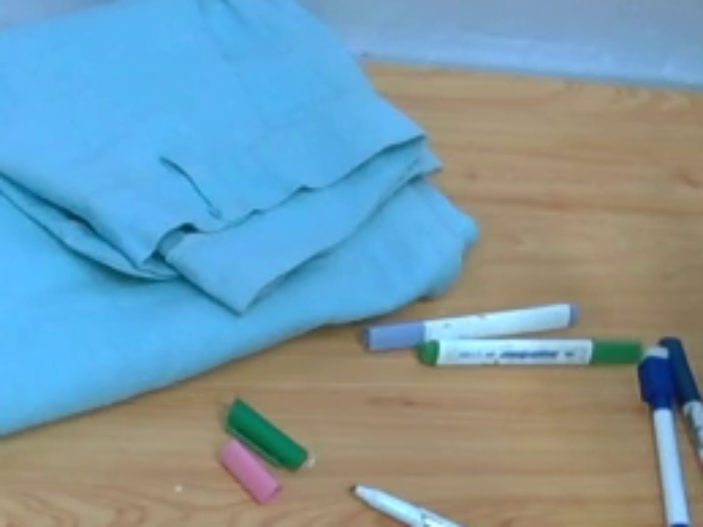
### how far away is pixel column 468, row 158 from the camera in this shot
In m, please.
0.657 m

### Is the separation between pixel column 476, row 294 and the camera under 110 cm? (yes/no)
yes

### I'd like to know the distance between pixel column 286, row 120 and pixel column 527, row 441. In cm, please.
20.6 cm

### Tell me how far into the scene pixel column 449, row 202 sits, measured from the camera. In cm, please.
58.6 cm

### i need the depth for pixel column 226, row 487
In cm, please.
45.5 cm

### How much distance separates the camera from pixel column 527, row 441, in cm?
52.2 cm

